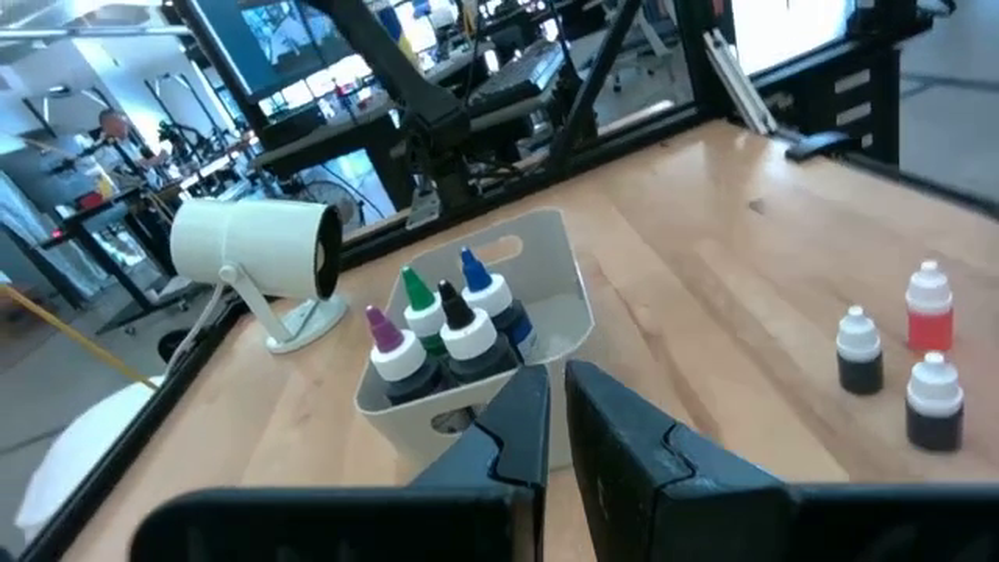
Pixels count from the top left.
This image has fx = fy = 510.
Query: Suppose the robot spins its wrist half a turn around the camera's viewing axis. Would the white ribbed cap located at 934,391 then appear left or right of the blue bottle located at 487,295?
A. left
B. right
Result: A. left
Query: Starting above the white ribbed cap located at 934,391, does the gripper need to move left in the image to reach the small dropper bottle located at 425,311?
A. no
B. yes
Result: B. yes
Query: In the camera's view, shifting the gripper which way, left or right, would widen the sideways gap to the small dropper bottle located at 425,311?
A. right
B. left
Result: A. right
